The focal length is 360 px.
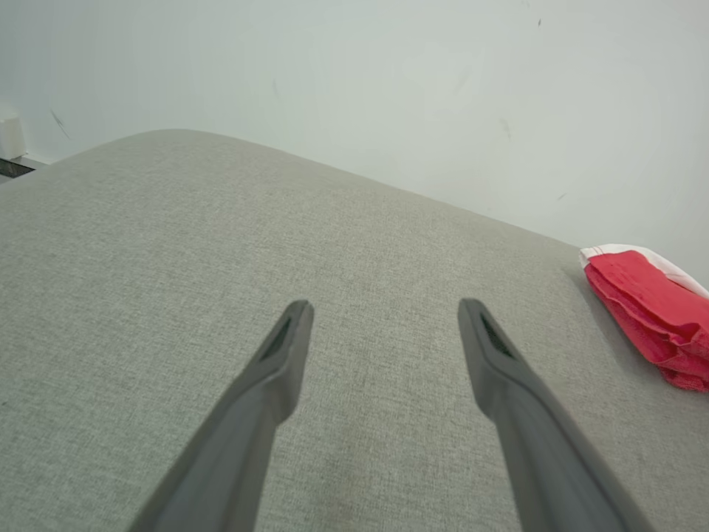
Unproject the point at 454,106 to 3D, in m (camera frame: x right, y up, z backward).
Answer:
(0.169, 0.269, -0.571)

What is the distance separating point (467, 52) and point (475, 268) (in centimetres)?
40.8

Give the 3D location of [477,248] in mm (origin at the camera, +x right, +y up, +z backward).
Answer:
(119, 17, -332)

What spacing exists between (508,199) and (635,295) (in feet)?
1.418

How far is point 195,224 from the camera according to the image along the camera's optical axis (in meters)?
0.278

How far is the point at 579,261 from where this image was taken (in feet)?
1.160

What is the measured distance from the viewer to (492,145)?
595 mm

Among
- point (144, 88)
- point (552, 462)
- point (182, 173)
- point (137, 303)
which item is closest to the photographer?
point (552, 462)

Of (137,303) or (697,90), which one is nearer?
(137,303)

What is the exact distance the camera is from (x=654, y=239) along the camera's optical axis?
63.0cm

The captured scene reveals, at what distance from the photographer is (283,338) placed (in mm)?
89

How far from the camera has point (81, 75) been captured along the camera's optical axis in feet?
2.123

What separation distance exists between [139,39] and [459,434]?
0.753m

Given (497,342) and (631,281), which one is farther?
(631,281)

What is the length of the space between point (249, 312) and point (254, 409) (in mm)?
157

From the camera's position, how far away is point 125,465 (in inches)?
6.02

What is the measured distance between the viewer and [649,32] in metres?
0.454

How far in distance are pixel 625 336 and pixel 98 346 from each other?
1.179 feet

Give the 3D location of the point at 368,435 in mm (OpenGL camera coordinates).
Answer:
(8, -85, -181)

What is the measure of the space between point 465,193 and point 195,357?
0.579 m

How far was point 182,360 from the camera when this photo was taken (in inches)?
7.57

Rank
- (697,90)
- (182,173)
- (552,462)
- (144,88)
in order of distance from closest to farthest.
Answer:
(552,462), (182,173), (697,90), (144,88)

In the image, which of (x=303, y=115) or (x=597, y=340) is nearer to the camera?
(x=597, y=340)
